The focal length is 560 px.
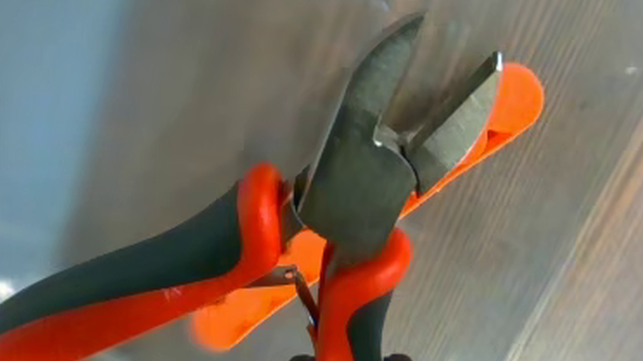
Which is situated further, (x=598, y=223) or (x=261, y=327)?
(x=261, y=327)

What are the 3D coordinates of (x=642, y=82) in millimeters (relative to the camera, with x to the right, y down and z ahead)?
(95, -29, 160)

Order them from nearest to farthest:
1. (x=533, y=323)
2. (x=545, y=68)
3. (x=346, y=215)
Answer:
(x=346, y=215) → (x=545, y=68) → (x=533, y=323)

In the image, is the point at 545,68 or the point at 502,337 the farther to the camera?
the point at 502,337

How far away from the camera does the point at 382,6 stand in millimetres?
165

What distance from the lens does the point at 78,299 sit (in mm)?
91

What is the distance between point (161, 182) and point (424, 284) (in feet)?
0.306

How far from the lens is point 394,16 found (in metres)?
0.165

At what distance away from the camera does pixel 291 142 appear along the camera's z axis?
0.180 metres

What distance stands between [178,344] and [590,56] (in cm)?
16.7

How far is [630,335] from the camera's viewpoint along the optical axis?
0.181 metres

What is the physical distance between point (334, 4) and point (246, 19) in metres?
0.027

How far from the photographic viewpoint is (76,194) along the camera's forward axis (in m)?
0.194

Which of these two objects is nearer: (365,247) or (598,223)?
(365,247)

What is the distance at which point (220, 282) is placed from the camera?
0.288 ft

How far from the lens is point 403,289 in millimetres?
187

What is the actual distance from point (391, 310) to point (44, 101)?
5.25 inches

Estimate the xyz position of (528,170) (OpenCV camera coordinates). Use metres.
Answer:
(0.065, -0.003, 0.171)

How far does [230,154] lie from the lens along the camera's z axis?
0.183 m

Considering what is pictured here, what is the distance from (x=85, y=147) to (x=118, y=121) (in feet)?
0.049

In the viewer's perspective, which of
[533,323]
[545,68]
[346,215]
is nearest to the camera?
[346,215]

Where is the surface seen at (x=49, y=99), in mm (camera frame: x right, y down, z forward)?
(-88, -26, 187)

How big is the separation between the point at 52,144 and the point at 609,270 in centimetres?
18.7
